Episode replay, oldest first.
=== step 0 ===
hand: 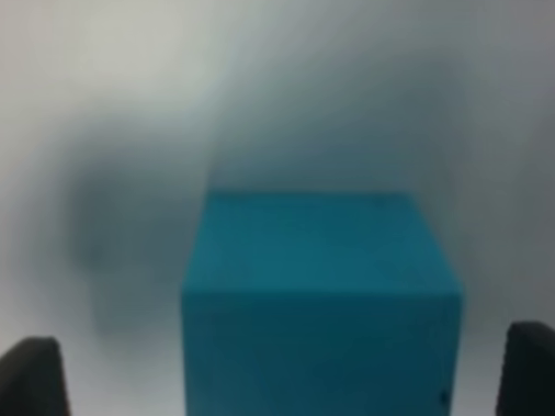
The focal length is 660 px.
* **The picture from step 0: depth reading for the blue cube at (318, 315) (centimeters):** 10
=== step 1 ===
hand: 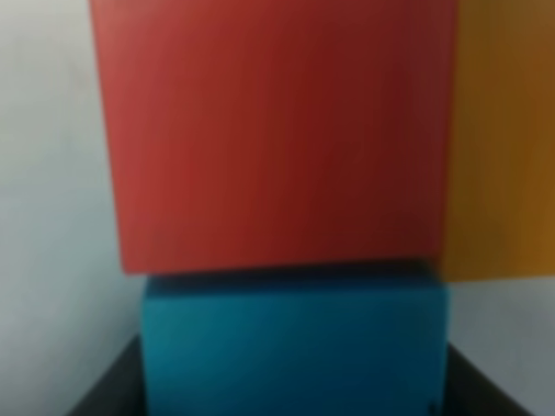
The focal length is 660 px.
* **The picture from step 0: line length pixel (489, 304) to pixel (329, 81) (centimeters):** 5
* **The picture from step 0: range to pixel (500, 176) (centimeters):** 12
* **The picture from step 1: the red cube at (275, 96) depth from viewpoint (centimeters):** 8
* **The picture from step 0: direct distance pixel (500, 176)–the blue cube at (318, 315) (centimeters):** 5
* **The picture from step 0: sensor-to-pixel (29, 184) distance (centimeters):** 12
